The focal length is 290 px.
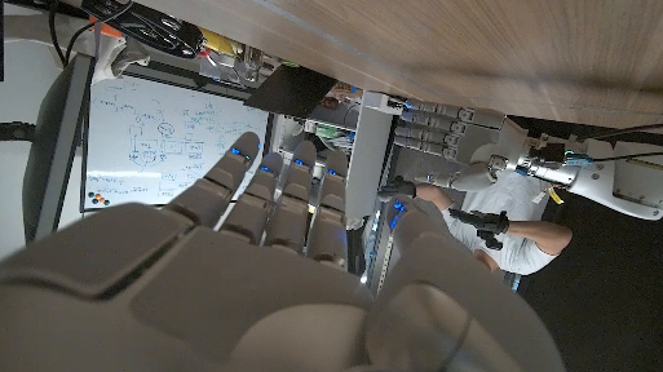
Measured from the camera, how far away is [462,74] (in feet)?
1.525

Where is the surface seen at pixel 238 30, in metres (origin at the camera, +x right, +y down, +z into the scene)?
(-0.159, -0.248, 0.490)

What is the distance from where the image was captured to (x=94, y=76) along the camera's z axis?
1.230 m

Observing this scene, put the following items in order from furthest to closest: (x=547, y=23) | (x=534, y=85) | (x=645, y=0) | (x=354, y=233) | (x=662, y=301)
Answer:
(x=354, y=233), (x=662, y=301), (x=534, y=85), (x=547, y=23), (x=645, y=0)

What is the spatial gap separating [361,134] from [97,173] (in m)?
1.605

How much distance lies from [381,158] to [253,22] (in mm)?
1877

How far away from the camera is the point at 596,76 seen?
34.1cm

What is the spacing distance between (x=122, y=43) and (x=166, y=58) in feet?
2.184

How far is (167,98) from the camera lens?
1.819 m

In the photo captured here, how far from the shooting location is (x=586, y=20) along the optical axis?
0.223 metres

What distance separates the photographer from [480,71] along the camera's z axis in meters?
0.428

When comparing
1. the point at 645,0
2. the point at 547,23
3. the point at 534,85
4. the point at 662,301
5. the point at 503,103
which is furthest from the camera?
the point at 662,301

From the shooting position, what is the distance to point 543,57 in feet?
1.053

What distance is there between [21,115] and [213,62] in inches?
56.69

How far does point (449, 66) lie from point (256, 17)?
0.295 m

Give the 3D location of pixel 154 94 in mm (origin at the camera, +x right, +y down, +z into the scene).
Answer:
(-1082, -518, 1767)

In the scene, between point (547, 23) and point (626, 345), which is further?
point (626, 345)

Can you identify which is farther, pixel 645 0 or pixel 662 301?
pixel 662 301

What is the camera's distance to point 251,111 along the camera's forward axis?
2.245m

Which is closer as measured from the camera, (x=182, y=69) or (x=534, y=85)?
(x=534, y=85)

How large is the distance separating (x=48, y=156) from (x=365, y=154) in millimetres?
1739

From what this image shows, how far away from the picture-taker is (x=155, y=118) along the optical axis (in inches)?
71.19

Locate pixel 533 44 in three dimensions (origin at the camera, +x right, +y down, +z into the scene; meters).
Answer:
(0.212, -0.138, 0.292)
